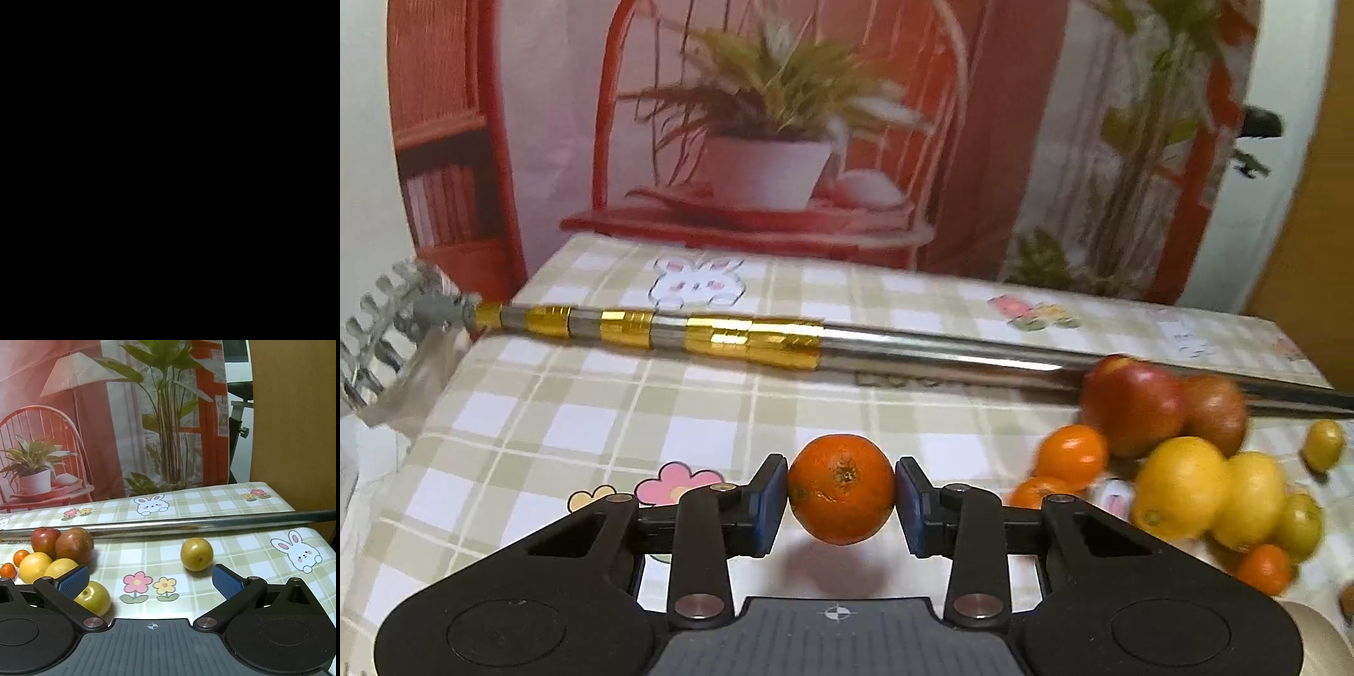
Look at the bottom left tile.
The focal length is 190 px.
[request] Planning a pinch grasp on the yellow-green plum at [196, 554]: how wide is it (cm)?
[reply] About 4.6 cm.
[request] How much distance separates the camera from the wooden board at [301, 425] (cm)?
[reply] About 31.0 cm.
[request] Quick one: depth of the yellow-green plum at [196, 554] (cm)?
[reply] About 24.7 cm.
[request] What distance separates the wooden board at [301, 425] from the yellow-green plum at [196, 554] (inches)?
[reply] About 16.0 in.
